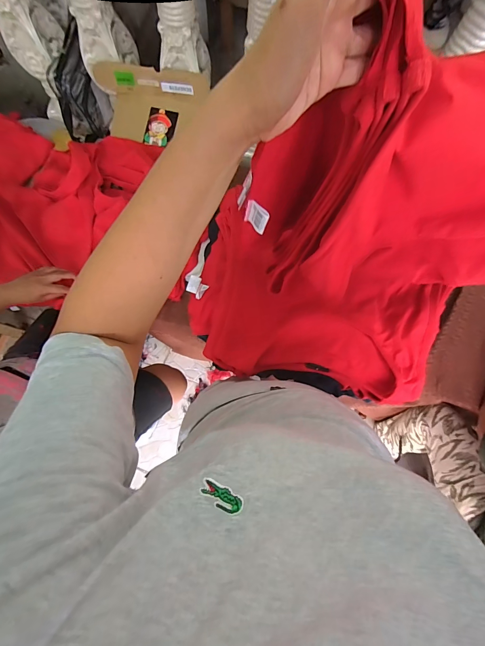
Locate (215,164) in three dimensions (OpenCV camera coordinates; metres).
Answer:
(-0.019, -0.110, 0.216)

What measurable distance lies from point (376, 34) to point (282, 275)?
10.26 inches

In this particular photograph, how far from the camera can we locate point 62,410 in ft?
0.675

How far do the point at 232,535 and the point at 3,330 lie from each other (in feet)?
2.412

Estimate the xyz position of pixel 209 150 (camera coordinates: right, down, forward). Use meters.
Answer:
(-0.022, -0.114, 0.203)

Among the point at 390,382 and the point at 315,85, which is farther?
the point at 390,382

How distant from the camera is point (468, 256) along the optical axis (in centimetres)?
41.0

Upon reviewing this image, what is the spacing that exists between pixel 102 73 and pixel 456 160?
903 mm

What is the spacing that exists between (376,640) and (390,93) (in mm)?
331

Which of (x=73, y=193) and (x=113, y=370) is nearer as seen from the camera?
(x=113, y=370)

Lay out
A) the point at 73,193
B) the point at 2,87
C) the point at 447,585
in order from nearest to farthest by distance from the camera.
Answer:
the point at 447,585
the point at 73,193
the point at 2,87

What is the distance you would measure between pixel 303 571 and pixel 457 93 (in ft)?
1.338

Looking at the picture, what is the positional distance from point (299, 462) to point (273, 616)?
10.3 cm

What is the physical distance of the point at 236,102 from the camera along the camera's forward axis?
0.605 ft

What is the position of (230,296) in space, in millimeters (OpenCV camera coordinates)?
(-21, -47, 556)

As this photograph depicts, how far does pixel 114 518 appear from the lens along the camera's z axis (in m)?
0.183

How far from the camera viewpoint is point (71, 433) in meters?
0.198

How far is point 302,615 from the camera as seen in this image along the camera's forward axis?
16.8cm

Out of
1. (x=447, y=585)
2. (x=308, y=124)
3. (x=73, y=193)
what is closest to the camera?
(x=447, y=585)

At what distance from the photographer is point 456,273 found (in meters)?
0.424

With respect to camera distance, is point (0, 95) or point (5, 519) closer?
point (5, 519)

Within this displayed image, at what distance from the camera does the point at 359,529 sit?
225mm

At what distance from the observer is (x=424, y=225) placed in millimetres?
411
